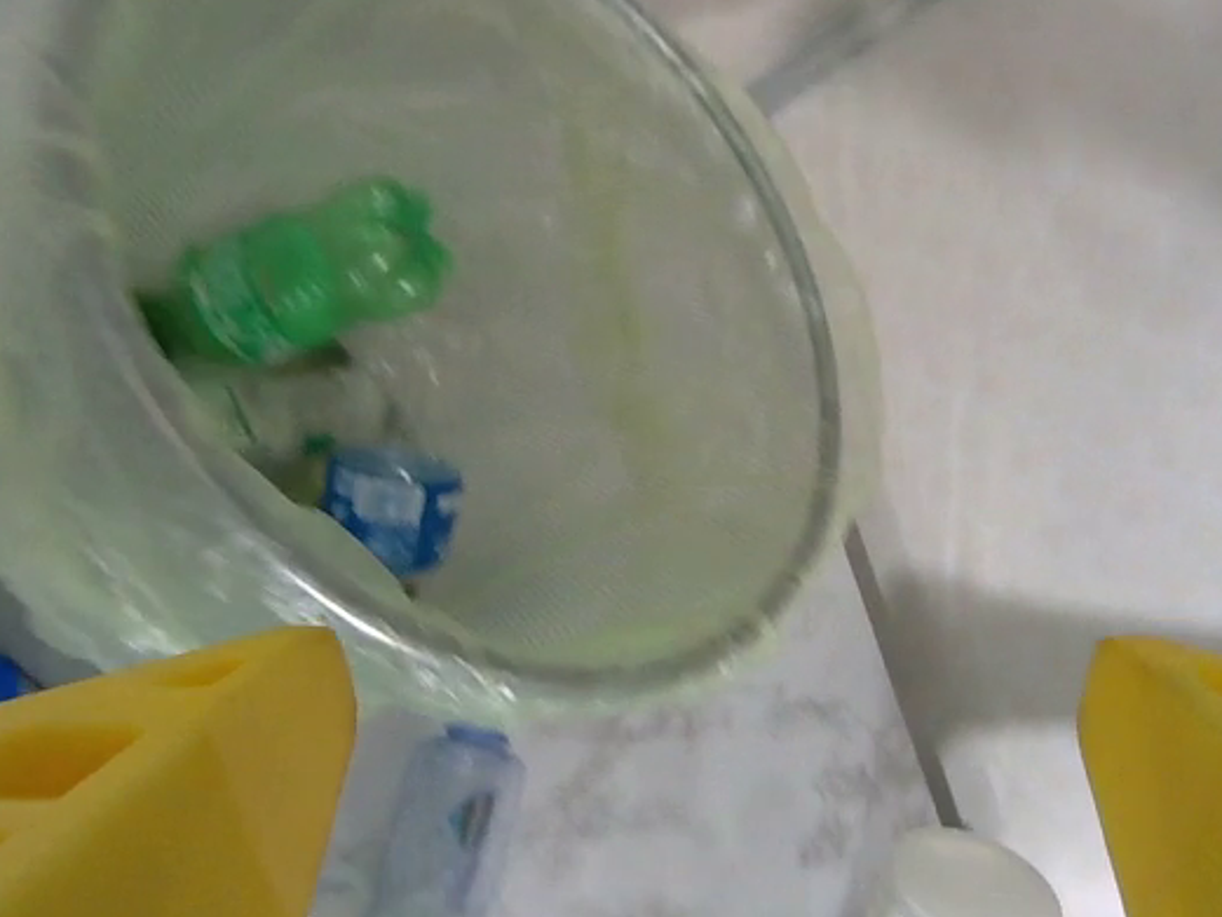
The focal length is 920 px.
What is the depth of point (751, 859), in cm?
60.8
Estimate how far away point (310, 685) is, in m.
0.088
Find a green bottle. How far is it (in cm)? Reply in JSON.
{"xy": [270, 291], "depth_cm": 38.6}
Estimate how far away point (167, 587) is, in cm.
19.7
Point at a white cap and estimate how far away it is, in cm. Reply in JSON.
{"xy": [962, 899], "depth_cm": 20.1}
